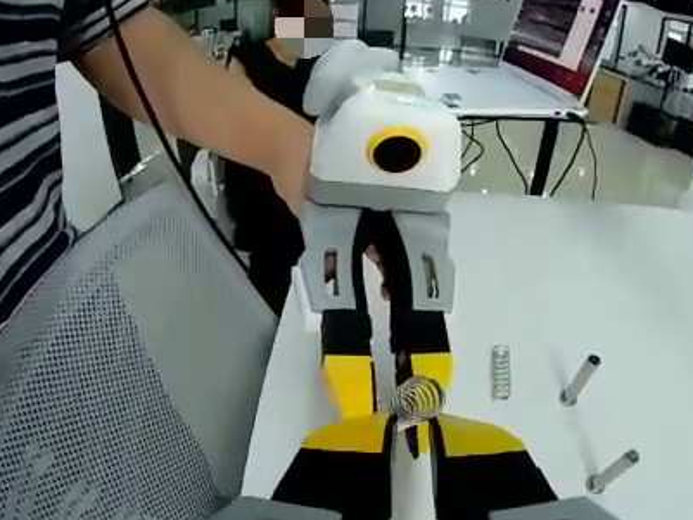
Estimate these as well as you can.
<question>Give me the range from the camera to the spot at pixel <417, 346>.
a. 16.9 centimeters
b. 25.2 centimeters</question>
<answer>a.</answer>
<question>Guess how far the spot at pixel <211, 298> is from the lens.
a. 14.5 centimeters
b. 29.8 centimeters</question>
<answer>b.</answer>
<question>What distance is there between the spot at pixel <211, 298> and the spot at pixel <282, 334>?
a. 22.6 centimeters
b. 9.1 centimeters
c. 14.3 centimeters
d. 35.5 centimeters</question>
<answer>b.</answer>
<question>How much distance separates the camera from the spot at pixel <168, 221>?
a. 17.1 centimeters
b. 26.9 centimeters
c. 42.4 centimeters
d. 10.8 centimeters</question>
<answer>b.</answer>
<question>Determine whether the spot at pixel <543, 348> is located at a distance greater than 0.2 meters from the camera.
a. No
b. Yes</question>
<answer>b.</answer>
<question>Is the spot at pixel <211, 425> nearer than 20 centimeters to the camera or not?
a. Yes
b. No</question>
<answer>b.</answer>
